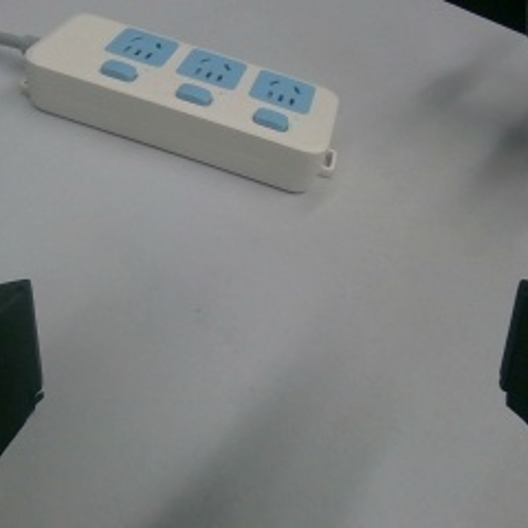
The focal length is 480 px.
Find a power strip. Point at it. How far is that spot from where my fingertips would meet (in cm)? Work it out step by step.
Where the fingertips would meet: pixel (267, 296), depth ≈ 11.4 cm
Power strip: pixel (185, 100), depth ≈ 24.6 cm
Forward = object depth - fingertip depth = 24.6 - 11.4 = 13.2 cm
Right of the fingertips ≈ -3.1 cm
Down from the fingertips ≈ -9.2 cm
Distance = √(forward² + right² + down²) = √(13.2² + (-3.1)² + (-9.2)²) = 16.4 cm
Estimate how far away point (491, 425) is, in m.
0.190
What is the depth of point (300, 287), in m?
0.218
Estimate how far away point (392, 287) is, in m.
0.229
